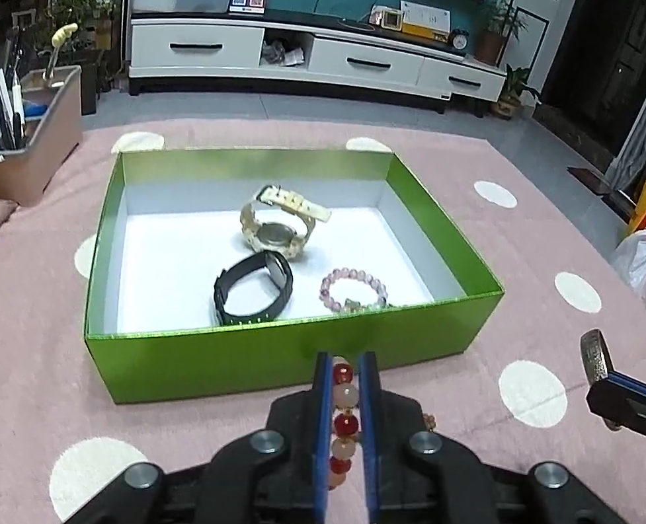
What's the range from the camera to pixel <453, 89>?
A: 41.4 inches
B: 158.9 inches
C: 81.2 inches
C
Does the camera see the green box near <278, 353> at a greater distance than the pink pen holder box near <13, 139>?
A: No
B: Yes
A
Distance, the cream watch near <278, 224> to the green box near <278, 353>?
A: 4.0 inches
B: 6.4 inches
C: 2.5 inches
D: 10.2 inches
B
